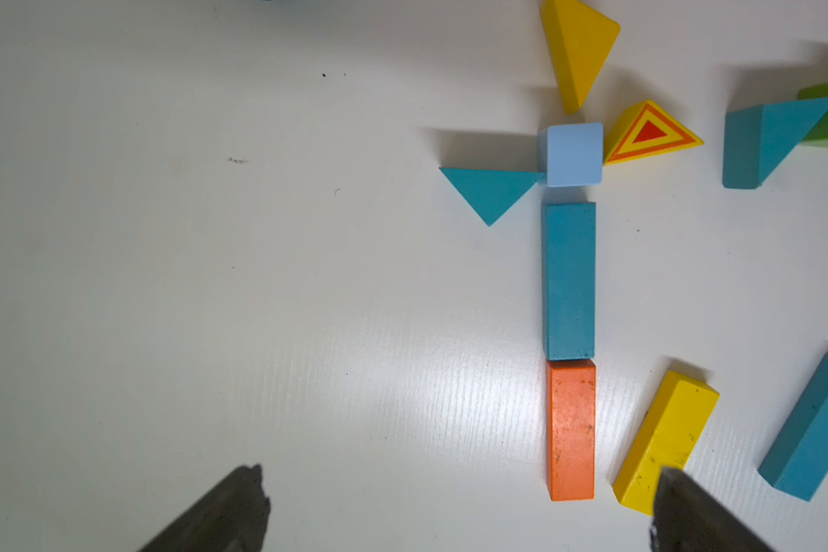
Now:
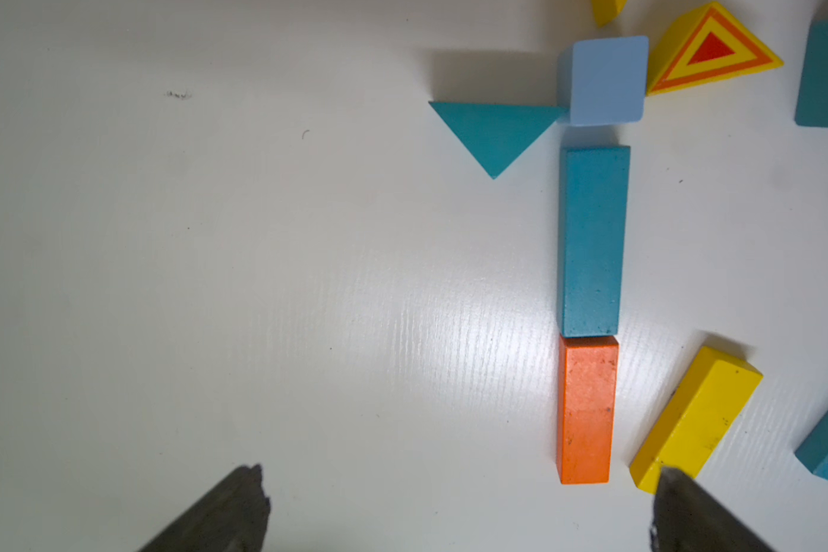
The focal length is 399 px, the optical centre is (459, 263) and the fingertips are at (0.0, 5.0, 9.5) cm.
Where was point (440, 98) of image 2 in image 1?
[446, 165]
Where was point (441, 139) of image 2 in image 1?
[445, 199]
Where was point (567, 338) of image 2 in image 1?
[552, 361]
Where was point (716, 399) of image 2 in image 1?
[682, 417]
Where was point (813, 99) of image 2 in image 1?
[731, 168]
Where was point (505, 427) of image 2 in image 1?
[499, 448]
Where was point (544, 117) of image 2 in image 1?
[527, 179]
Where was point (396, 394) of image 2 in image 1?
[402, 417]
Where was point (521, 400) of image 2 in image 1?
[513, 421]
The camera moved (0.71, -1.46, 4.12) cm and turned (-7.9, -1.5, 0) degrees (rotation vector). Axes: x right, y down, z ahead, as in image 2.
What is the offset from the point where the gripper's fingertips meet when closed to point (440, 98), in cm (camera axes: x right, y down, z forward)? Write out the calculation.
Same point in image 1: (446, 165)
Lens distortion: small
Without the rotation = (446, 165) rotated by (7.9, 1.5, 0) degrees = (456, 104)
Parallax in x = 456 − 440 = 16 px
Pixels from centre = 456 − 459 = -3 px
Depth = (focal length × move right − pixels from centre × move ahead) ÷ parallax = (399 × 0.71 − (-3) × 4.12) ÷ 16 = (283.29 − (-12.36)) ÷ 16 = 295.65 ÷ 16 = 18.5 cm
Right of the camera ≈ -0.9 cm
Down from the camera ≈ -7.1 cm
From the fingertips = (right, down, depth) − fingertips = (-0.9, -7.1, 18.5) − (0.0, 5.0, 9.5) = (-0.9, -12.1, 9.0) cm
Is that point where the fingertips would close? no
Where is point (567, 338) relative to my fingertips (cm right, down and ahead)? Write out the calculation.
Same point in image 1: (552, 361)
Lens distortion: small, but non-square pixels can throw off triangulation
Depth ≈ 21.8 cm
Right of the camera ≈ 5.9 cm
Down from the camera ≈ 3.9 cm
From the fingertips = (right, down, depth) − fingertips = (5.9, 3.9, 21.8) − (0.0, 5.0, 9.5) = (5.9, -1.1, 12.3) cm
Is that point where the fingertips would close? no
